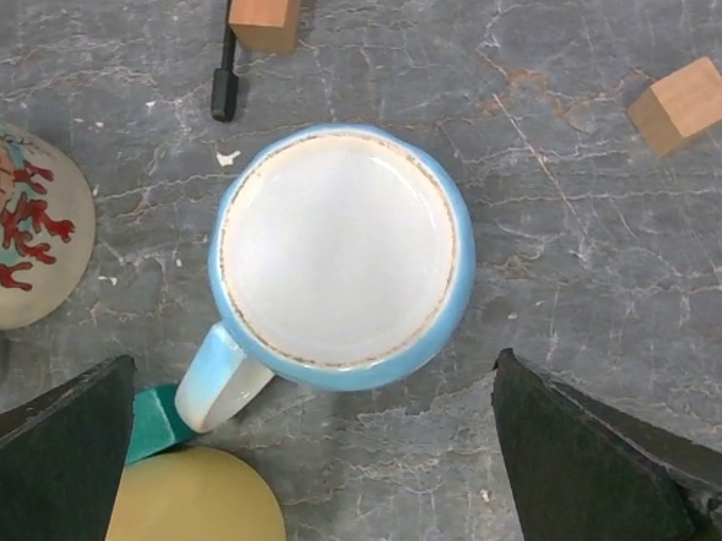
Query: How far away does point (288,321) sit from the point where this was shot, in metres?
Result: Point (288,321) sits 0.181 m from the camera.
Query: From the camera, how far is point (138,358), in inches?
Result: From where the picture was taken, point (138,358) is about 10.7 in away.
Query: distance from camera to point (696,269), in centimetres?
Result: The range from the camera to point (696,269) is 26.6 cm.
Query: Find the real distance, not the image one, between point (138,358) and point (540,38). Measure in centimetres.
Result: distance from point (138,358) to point (540,38) is roughly 22.7 cm
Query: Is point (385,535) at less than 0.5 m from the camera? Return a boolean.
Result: True
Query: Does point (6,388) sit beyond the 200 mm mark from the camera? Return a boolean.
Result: True
